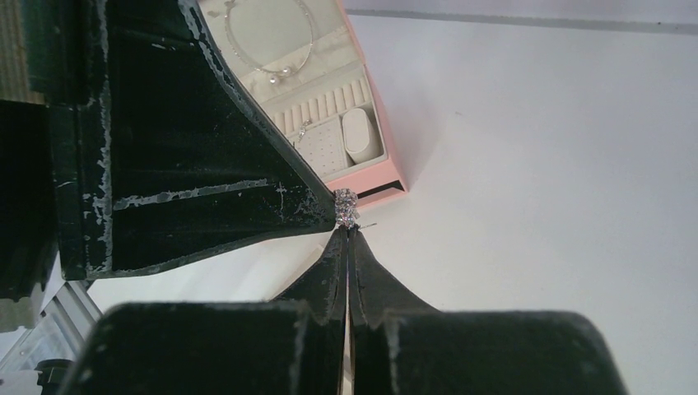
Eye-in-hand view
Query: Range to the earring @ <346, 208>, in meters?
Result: approx. 0.140 meters
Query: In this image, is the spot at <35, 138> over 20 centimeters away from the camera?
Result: no
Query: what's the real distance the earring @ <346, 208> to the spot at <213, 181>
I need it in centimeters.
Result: approx. 5.3 centimeters
